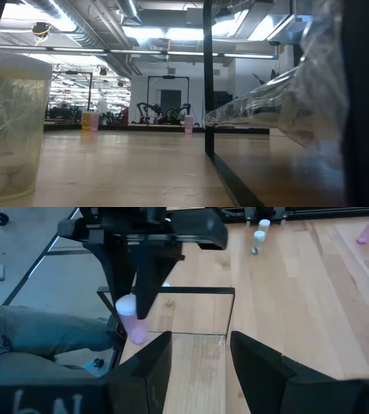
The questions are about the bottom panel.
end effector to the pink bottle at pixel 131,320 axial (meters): 0.09
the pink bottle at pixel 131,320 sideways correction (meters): 0.07 to the left
